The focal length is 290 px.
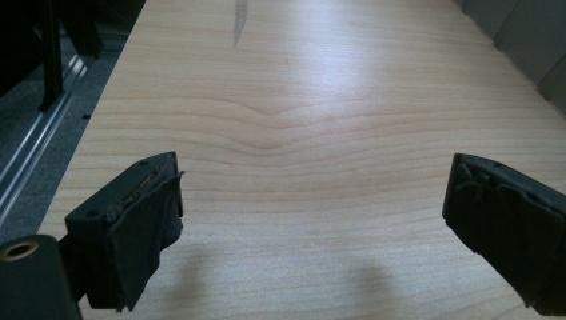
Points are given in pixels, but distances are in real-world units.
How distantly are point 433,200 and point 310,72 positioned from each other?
0.351ft

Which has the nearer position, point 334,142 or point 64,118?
point 334,142

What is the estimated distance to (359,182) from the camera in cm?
13.9

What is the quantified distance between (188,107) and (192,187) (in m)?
0.053

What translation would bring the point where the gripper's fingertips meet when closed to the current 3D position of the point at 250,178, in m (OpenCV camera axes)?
(-0.025, 0.001, 0.021)

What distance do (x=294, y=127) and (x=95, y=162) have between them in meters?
0.097

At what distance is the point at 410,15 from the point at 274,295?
0.866ft

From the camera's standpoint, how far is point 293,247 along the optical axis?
11.6 cm

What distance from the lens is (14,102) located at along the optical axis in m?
1.056

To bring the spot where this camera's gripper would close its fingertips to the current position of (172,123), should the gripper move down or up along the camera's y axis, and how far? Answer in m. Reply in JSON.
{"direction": "up", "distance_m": 0.027}

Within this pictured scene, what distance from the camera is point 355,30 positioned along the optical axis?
231 millimetres

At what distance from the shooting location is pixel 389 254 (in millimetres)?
118

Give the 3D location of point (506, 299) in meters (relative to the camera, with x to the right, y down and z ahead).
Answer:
(0.086, 0.054, 0.111)

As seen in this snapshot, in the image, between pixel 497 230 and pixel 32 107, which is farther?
pixel 32 107

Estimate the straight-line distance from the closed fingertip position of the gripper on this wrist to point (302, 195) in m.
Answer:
0.020

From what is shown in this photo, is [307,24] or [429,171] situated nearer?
[429,171]

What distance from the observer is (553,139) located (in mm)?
171

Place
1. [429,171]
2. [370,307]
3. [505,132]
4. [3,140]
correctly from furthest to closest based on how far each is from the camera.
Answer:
[3,140]
[505,132]
[429,171]
[370,307]

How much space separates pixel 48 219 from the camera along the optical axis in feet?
0.332

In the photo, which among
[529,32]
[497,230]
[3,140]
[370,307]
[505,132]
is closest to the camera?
[497,230]

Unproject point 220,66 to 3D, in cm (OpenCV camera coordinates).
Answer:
(-4.0, -6.0, 18.5)

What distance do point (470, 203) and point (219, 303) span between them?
87mm

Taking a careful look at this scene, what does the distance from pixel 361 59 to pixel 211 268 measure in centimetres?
16.9

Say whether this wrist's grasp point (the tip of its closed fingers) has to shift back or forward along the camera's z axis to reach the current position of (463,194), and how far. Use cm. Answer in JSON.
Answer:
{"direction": "back", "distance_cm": 2.9}

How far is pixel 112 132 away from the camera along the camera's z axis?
0.469ft

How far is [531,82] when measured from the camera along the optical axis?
0.207m

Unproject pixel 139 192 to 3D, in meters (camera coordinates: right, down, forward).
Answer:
(-0.035, 0.008, 0.070)
